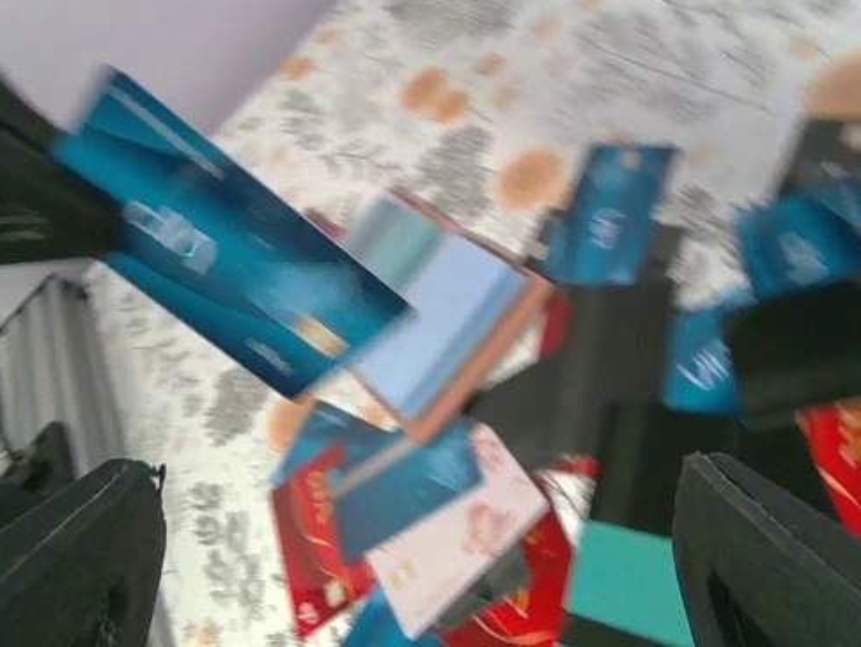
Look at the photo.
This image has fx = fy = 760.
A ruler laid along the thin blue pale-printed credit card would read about 0.083 m.
